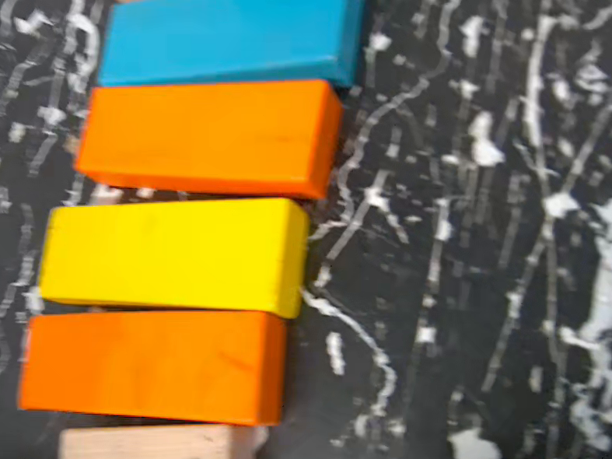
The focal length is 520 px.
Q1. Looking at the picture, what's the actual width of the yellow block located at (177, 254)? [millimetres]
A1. Approximately 29 millimeters

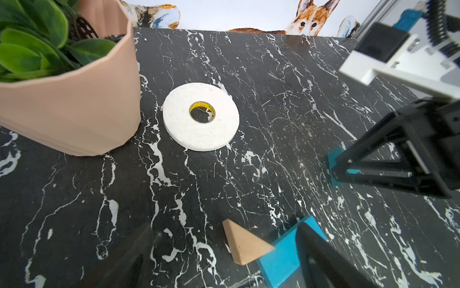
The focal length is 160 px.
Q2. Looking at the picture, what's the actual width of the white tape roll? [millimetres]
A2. Approximately 118 millimeters

